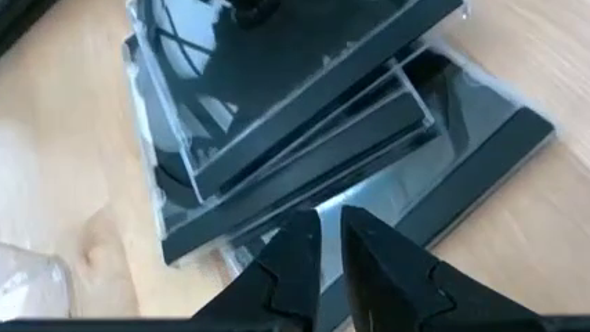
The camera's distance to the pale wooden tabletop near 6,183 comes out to 308 mm.
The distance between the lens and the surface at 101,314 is 229 mm.
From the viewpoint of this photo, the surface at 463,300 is 63 mm away.
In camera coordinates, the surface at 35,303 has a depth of 243 mm.
